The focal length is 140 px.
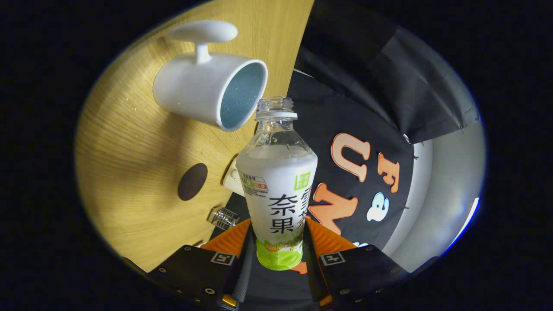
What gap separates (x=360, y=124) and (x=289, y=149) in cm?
100.2

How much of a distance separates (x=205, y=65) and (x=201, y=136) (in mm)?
181

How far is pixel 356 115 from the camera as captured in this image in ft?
2.857

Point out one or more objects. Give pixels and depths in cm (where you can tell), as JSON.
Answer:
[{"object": "wooden table", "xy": [129, 142]}, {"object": "clear plastic bottle", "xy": [279, 181]}, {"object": "dark round coaster", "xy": [192, 181], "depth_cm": 25.0}, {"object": "white cup", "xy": [207, 92], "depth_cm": 6.5}, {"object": "small clear ridged cap", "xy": [224, 217]}]

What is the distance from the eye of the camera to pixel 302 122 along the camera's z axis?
2.585 ft

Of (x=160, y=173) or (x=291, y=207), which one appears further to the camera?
(x=160, y=173)

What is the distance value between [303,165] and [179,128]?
0.173 meters

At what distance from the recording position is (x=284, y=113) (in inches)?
3.34

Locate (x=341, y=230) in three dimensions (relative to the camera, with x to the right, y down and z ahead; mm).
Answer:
(353, 458, 661)

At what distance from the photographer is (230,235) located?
0.333 feet

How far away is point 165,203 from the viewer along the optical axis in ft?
0.575

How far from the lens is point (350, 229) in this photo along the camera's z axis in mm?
673

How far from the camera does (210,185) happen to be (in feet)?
1.162

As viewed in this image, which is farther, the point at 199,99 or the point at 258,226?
the point at 258,226

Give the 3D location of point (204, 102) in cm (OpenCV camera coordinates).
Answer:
(-4.5, -4.1, 7.0)

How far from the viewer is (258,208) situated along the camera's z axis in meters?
0.093

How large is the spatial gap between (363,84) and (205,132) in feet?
3.354

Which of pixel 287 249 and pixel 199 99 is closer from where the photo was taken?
pixel 199 99
